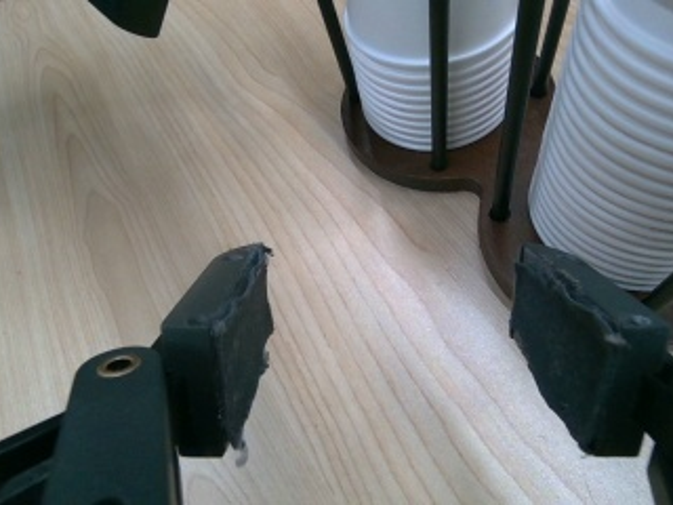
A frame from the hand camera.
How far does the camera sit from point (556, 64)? Close to 240 mm.
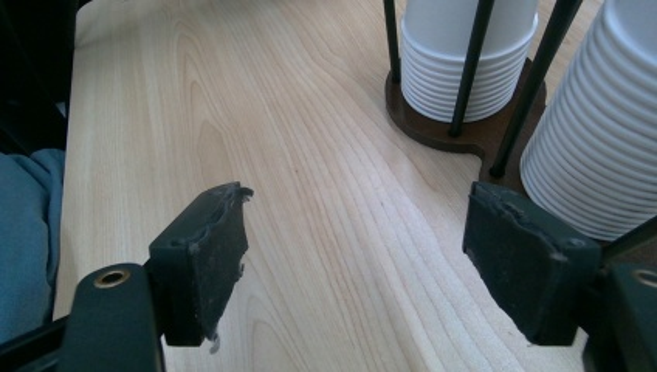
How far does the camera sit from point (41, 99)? Close to 370 mm.
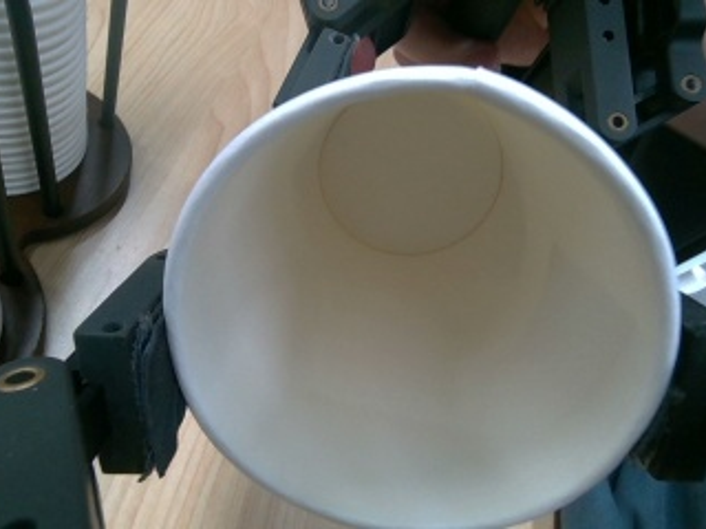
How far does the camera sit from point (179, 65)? Close to 318 mm.
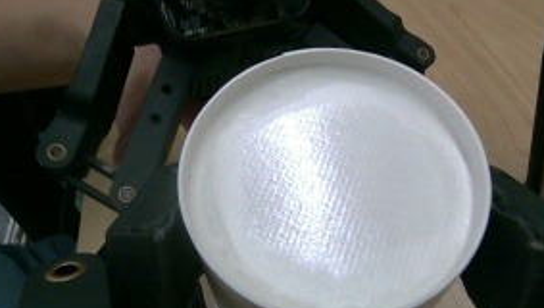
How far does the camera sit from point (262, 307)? Close to 63 mm.
